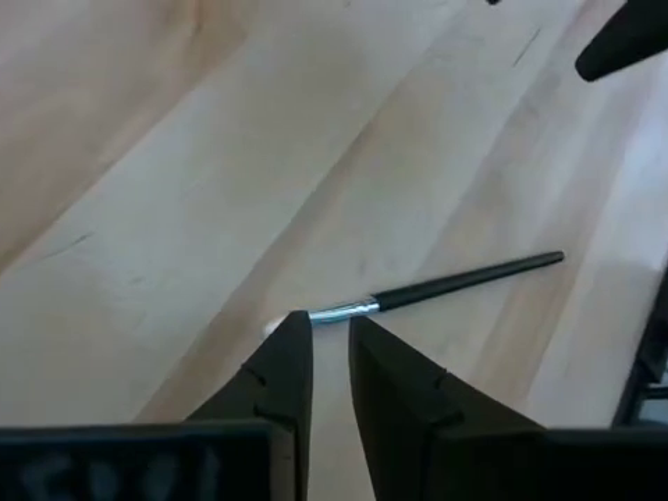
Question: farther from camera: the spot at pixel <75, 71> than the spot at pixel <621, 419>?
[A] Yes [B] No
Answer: [B] No

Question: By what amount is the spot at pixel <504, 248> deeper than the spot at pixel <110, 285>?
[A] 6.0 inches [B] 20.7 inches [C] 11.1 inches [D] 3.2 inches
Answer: [D] 3.2 inches

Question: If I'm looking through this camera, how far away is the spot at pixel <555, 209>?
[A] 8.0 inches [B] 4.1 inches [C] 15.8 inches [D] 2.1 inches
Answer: [A] 8.0 inches

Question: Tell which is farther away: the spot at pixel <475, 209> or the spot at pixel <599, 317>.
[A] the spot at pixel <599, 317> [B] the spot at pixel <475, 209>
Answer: [A] the spot at pixel <599, 317>

